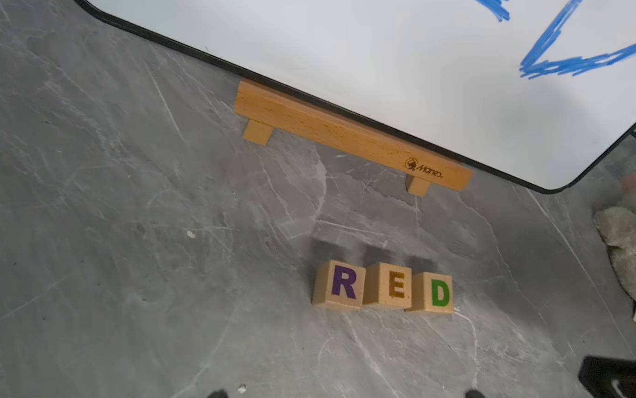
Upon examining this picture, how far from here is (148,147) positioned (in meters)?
0.239

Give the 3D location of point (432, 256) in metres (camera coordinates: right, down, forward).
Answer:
(0.110, 0.052, 0.282)

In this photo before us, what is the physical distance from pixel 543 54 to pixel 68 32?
334 mm

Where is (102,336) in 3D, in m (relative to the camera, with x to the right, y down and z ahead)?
(-0.126, 0.077, 0.191)

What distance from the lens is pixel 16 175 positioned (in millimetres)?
209

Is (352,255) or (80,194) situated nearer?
(80,194)

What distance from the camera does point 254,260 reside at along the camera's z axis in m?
0.232

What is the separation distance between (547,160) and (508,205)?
8.5 cm

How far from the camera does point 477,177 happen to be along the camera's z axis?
1.107 ft

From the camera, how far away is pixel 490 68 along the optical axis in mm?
217

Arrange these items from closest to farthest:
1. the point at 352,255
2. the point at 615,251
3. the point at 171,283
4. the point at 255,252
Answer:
the point at 171,283, the point at 255,252, the point at 352,255, the point at 615,251

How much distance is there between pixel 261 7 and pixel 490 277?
293 millimetres

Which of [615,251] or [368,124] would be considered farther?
[615,251]

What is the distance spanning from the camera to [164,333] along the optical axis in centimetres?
20.0

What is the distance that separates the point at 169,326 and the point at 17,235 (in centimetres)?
9.7

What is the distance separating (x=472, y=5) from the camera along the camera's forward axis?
19.5 centimetres

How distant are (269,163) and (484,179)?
0.794 feet

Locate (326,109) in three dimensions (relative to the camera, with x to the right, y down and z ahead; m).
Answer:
(0.008, -0.059, 0.232)

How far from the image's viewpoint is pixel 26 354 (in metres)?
0.178

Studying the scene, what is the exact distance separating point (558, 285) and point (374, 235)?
0.242 m

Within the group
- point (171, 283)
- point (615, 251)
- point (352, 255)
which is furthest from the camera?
point (615, 251)

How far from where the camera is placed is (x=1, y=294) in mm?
186

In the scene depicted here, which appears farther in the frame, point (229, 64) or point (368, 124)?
point (368, 124)
